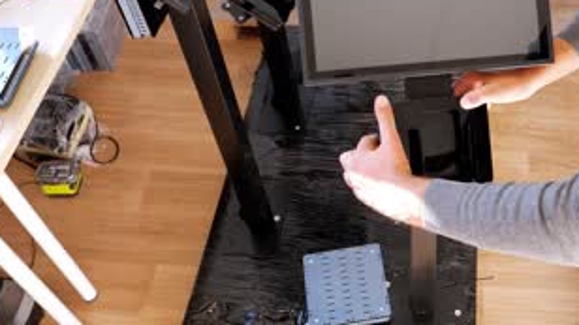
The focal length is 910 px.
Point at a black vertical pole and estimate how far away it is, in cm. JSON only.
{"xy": [224, 115], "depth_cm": 243.9}
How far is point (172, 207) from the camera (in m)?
3.060
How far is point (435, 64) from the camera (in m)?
1.958
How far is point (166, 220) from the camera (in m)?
3.026
